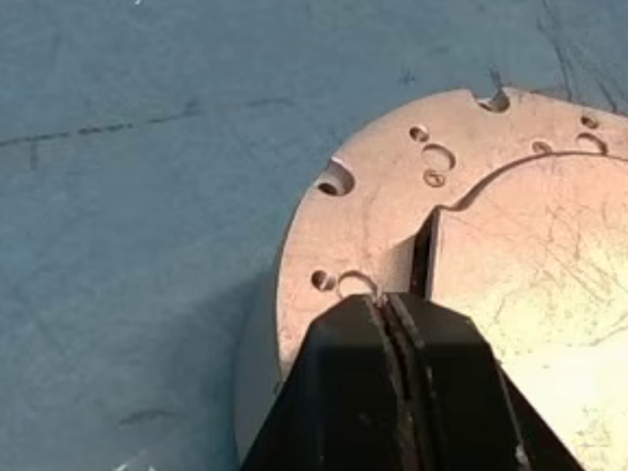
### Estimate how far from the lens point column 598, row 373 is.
11.0 centimetres

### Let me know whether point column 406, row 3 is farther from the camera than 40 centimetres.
No

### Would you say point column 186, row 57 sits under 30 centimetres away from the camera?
Yes

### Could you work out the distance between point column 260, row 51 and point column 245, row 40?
0.4 centimetres

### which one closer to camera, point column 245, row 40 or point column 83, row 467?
Point column 83, row 467

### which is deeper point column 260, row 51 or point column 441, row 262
Point column 260, row 51

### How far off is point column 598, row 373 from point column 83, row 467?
7.3 centimetres

